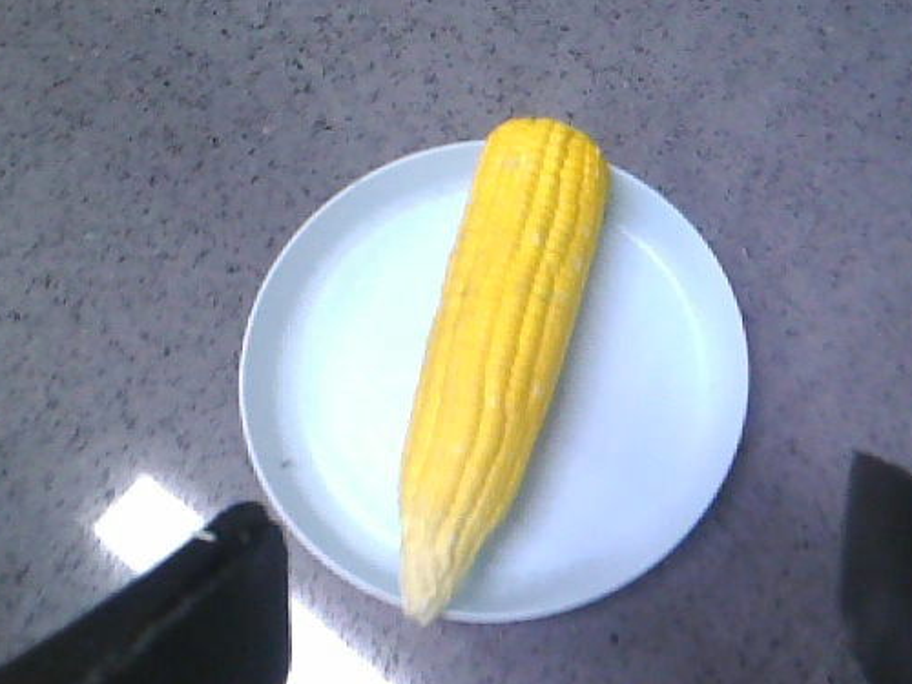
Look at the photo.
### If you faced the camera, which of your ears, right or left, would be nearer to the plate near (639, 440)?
left

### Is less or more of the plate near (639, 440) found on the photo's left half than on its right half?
less

